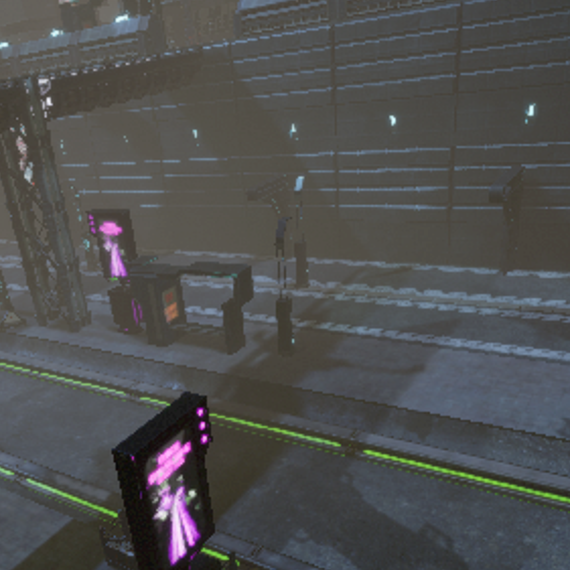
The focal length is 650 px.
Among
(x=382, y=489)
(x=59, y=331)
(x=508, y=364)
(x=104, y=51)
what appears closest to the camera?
(x=382, y=489)

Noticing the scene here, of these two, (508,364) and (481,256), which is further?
(481,256)

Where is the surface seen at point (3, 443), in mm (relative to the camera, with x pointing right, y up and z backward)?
(-11592, -6464, -24552)

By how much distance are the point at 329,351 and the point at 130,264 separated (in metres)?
9.76

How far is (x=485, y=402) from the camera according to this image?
76.9 feet

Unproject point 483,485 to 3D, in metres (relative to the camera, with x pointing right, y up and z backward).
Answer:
(5.92, -6.25, -20.52)

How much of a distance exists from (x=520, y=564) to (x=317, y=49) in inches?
1072

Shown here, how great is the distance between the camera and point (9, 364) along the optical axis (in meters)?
31.3

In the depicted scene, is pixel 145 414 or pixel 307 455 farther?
pixel 145 414

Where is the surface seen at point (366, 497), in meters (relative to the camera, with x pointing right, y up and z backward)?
(2.49, -6.76, -20.40)

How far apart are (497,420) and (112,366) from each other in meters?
16.6

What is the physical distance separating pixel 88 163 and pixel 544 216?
29278 mm

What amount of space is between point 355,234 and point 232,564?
2610 centimetres

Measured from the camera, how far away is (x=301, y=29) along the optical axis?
36882 millimetres

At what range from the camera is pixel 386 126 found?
3623cm

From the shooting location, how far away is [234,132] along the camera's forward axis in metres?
40.3

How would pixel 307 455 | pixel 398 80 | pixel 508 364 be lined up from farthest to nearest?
pixel 398 80 → pixel 508 364 → pixel 307 455

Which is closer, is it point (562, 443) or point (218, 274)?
point (562, 443)

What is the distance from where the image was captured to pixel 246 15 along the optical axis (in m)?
38.2

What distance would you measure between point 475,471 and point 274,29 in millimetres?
27033

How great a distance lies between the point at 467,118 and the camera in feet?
113

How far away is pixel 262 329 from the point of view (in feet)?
101

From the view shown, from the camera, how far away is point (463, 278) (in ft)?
114
